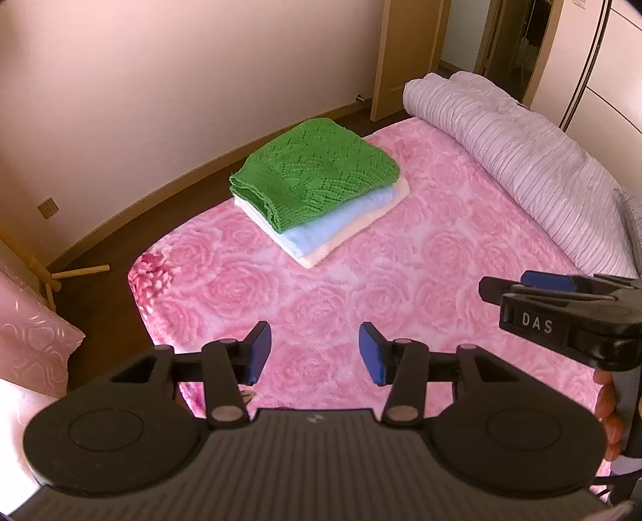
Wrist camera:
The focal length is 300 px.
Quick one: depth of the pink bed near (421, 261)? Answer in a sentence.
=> From where the picture was taken, the pink bed near (421, 261) is about 56.4 centimetres away.
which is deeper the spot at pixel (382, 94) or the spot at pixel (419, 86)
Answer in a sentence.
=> Comparing the spot at pixel (382, 94) with the spot at pixel (419, 86), the object at greater depth is the spot at pixel (382, 94).
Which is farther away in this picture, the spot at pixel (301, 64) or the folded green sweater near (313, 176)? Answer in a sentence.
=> Of the spot at pixel (301, 64) and the folded green sweater near (313, 176), the one with the larger depth is the spot at pixel (301, 64).
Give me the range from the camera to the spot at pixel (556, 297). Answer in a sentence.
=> Looking through the camera, the spot at pixel (556, 297) is about 12.8 centimetres away.
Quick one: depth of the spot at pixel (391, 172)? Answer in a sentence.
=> The z-distance from the camera to the spot at pixel (391, 172) is 54.9 centimetres.
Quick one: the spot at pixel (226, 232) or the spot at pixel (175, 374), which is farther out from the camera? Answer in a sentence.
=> Of the spot at pixel (175, 374) and the spot at pixel (226, 232), the one farther from the camera is the spot at pixel (226, 232).
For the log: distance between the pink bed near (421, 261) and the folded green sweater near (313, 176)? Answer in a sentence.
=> The direct distance between the pink bed near (421, 261) and the folded green sweater near (313, 176) works out to 26.3 centimetres.
